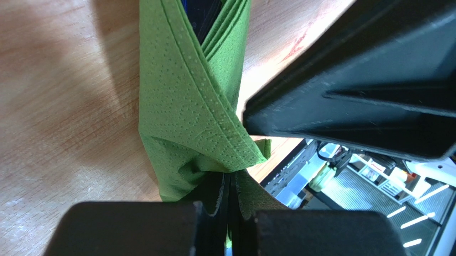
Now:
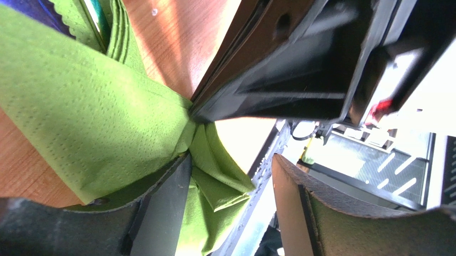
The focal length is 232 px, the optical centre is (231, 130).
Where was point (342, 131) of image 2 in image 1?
[358, 169]
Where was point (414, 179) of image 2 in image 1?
[419, 239]
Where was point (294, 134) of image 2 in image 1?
[320, 152]
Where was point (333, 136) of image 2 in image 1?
[347, 170]
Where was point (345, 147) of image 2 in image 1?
[356, 185]
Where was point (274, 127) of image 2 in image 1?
[303, 141]
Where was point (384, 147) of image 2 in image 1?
[396, 197]
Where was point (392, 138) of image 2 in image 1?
[407, 190]
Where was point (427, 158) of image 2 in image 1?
[440, 222]
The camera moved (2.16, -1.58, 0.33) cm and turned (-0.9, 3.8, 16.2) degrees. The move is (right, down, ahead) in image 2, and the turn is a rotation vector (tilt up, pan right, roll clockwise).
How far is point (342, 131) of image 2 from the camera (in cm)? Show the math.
In image 1: (358, 169)
Lens distortion: small
Without the rotation = (358, 169) rotated by (0.9, -3.8, -16.2) degrees = (344, 131)
Shift in x = 344 - 342 = 2 px, too small to triangulate
Estimated depth ≈ 431.5 cm
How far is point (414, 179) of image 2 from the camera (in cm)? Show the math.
In image 1: (419, 239)
Lens distortion: small
Without the rotation = (419, 239) rotated by (0.9, -3.8, -16.2) degrees = (415, 178)
Shift in x = 415 - 414 = 1 px, too small to triangulate
Estimated depth ≈ 370.2 cm
